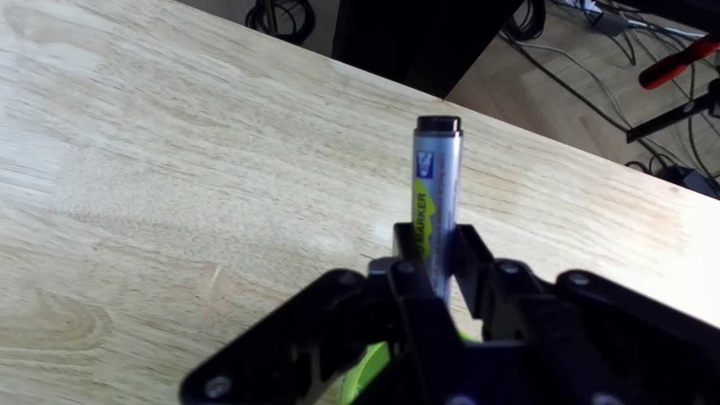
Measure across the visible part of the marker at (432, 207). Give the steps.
Real size ≈ 1.7 cm
Edge pixels: (411, 206), (456, 210)
Size in pixels = √((456 - 411)² + (210 - 206)²) = 45 px
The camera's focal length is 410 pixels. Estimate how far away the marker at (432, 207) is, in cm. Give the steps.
Distance from the camera = focal length · real size / size in pixels = 410 · 1.7 / 45 = 15.5 cm
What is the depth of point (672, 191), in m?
0.380
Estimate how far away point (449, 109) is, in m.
0.358
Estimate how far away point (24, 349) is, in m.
0.275
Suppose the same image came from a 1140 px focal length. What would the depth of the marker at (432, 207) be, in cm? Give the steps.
Distance from the camera = focal length · real size / size in pixels = 1140 · 1.7 / 45 = 43.1 cm
